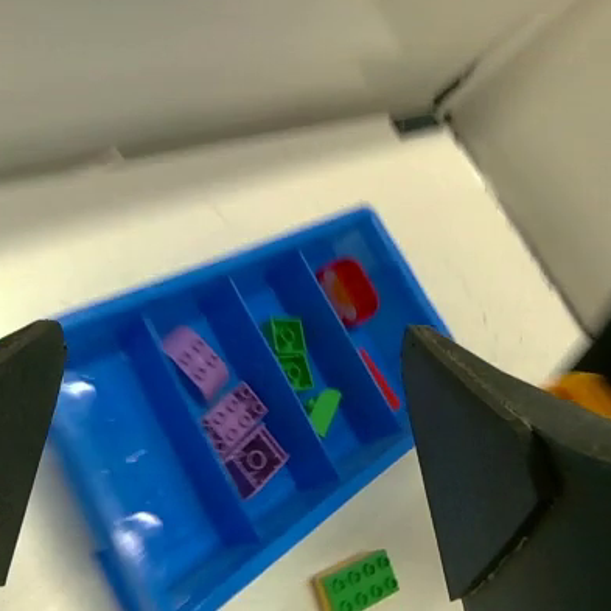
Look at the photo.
<question>If a tracker's offset is estimated x minus true x (rightward positive), and it put the estimate on the purple brick seen at x=254, y=464 when the truth was the green lego seen at x=353, y=585, is the offset positive or negative?</question>
<answer>negative</answer>
<question>If you scatter-plot the objects' pixel coordinates on matplotlib's default y-up axes without inverting them, which of the purple lego seen at x=185, y=347 or the purple brick seen at x=254, y=464 is plotted higher?</question>
<answer>the purple brick</answer>
<question>Working rightmost-first in the camera view, which should be grasped before the other, the purple brick seen at x=254, y=464 or the green lego seen at x=353, y=585?</question>
<answer>the green lego</answer>
<question>If someone crossed the purple lego seen at x=185, y=347 over to the gripper's opposite side, would it move left or right as seen by the camera?</question>
<answer>right</answer>
<question>On a centred gripper, which side is a bumper pad against the bright-blue divided plastic tray seen at x=181, y=543 least needed, left or right?</question>
<answer>right</answer>
<question>A crop window starts centred on the image; to move it farther from the bright-blue divided plastic tray seen at x=181, y=543, should it slide left or right?</question>
<answer>right</answer>
